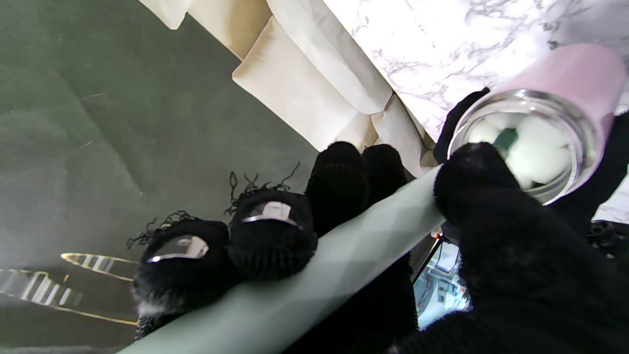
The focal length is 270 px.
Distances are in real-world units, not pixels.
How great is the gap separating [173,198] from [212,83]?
25.4cm

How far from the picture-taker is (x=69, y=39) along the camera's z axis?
0.378m

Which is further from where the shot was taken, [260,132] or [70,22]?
[260,132]

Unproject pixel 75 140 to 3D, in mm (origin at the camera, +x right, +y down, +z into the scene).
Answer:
(-372, -64, 426)

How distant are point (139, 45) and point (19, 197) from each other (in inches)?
11.93

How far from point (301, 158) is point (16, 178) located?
1.766 feet

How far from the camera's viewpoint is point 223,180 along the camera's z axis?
62.2cm

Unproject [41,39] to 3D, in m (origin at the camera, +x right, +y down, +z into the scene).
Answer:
(-0.366, -0.194, 0.360)

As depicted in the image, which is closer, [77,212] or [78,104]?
[78,104]

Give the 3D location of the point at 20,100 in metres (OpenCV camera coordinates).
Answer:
(-0.403, -0.113, 0.368)

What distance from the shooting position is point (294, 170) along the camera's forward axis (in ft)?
2.390

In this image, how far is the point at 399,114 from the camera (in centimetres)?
80.9

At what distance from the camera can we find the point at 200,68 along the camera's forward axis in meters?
0.503

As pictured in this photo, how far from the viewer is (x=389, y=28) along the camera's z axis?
1.310 feet

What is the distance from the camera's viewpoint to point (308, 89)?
637 millimetres

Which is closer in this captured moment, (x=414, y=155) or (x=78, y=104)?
(x=78, y=104)

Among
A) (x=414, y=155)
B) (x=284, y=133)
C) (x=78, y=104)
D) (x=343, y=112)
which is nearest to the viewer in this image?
(x=78, y=104)

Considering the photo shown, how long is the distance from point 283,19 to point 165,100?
280mm

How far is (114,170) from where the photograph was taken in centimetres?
48.5

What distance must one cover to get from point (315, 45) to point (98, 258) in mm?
628

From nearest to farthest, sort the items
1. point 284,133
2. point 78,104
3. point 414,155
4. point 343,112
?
point 78,104
point 284,133
point 343,112
point 414,155

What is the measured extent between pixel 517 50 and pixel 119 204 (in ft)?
2.202

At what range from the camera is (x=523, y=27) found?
279mm
